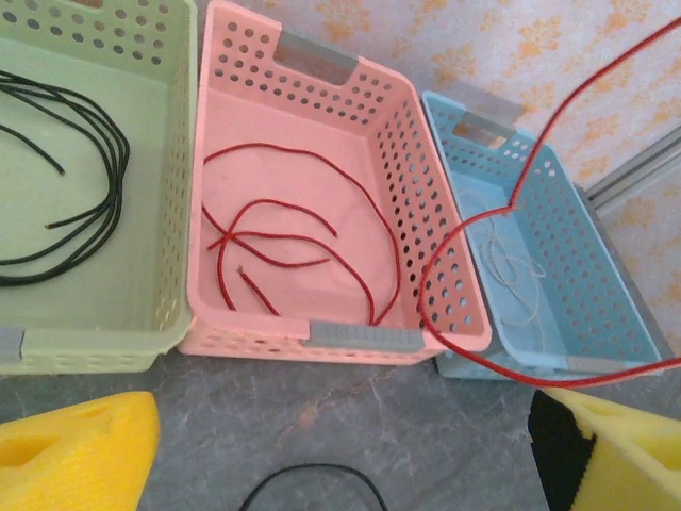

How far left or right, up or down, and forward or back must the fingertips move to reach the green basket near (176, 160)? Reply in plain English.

Looks like 115 mm to the left, 6 mm up and 220 mm forward.

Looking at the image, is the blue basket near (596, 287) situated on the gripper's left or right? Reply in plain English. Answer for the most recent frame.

Right, that's it.

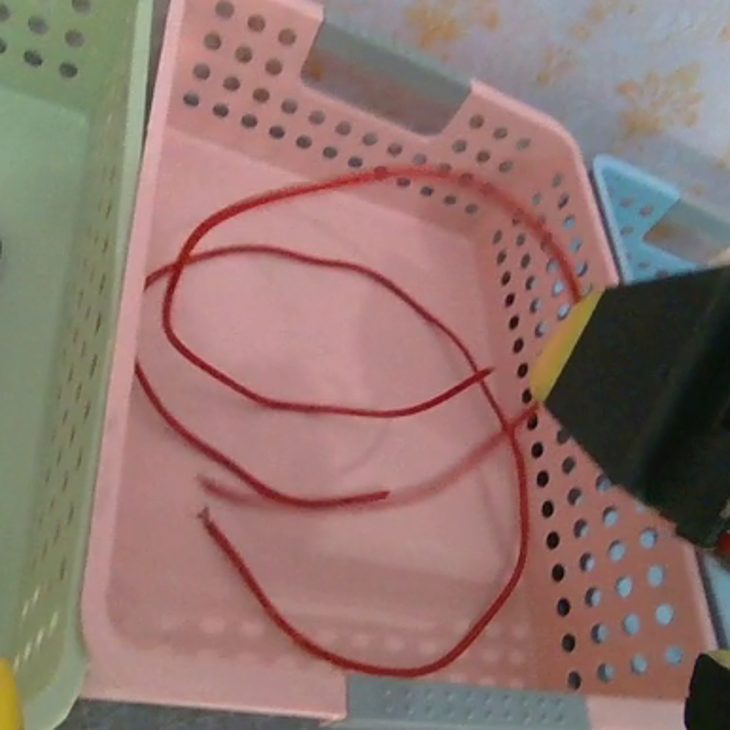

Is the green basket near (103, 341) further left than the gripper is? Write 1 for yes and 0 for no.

1

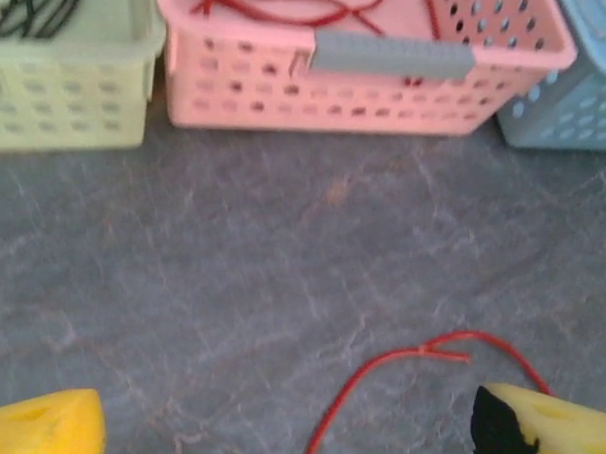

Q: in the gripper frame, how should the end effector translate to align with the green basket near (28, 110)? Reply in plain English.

You'd go 113 mm to the left and 22 mm up.

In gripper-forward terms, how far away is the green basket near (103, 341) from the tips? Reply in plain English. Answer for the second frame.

126 mm forward.

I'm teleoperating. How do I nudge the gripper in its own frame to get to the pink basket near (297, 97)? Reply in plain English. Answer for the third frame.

The move is 6 mm to the right, 19 mm up and 194 mm forward.

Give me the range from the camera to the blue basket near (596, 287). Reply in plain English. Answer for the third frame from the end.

It's 442 mm away.

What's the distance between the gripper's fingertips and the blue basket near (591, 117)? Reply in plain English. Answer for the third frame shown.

Looks like 292 mm.

